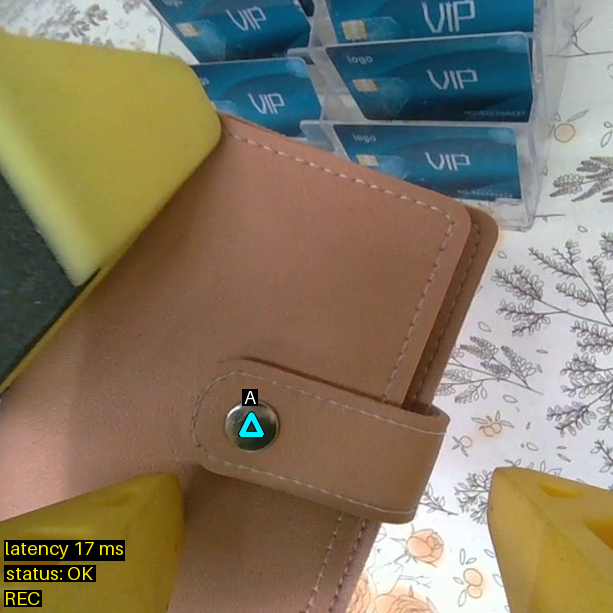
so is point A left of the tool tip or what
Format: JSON {"estimate": true}
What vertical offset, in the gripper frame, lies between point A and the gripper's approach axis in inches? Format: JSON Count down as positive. {"down_in": -0.7}
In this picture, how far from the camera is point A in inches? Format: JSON {"estimate_in": 3.3}
